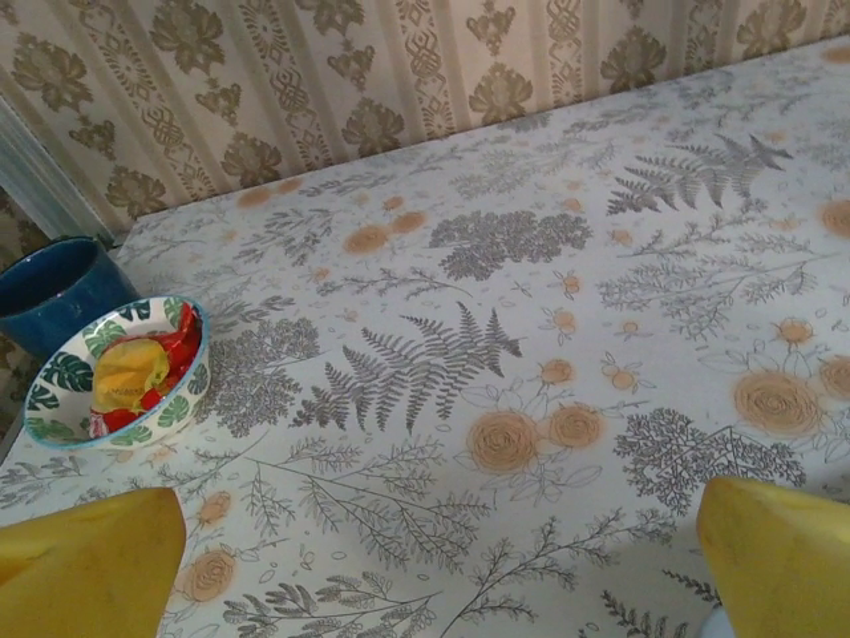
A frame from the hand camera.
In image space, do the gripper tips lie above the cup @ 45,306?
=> no
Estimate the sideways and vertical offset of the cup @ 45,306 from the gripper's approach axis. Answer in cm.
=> left 26.2 centimeters / down 7.1 centimeters
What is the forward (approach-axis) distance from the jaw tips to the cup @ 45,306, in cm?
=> 24.5 centimeters
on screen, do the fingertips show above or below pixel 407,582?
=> above
